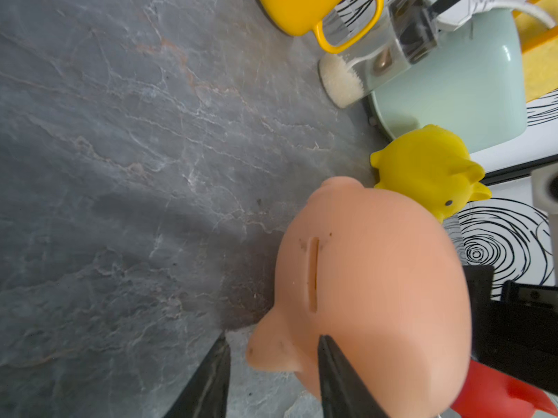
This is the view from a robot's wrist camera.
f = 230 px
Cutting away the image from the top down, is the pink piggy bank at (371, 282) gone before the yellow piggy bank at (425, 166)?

no

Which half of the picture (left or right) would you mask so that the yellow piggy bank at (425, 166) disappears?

right

